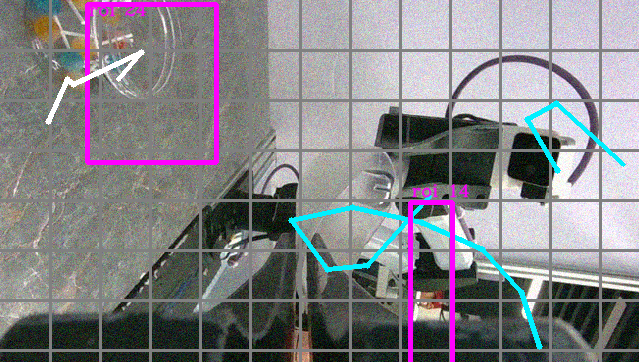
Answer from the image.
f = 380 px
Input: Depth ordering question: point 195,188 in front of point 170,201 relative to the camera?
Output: No.
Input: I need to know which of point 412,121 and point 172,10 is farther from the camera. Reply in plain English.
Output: Given point 412,121 and point 172,10, the farther one from the lens is point 172,10.
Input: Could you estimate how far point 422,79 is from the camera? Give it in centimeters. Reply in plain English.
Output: Seen from the camera, point 422,79 lies at a depth of 80.0 centimeters.
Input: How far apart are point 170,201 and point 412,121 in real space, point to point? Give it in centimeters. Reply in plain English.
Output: The direct distance between point 170,201 and point 412,121 works out to 28.0 centimeters.
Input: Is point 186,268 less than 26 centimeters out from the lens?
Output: No.
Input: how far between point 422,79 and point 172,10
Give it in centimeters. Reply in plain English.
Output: Straight-line distance, point 422,79 to point 172,10: 54.4 centimeters.
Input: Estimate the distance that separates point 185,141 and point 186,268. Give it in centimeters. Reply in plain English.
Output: The segment joining point 185,141 and point 186,268 has a length of 16.4 centimeters.
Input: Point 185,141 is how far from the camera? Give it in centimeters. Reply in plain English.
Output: The range from the camera to point 185,141 is 45.8 centimeters.
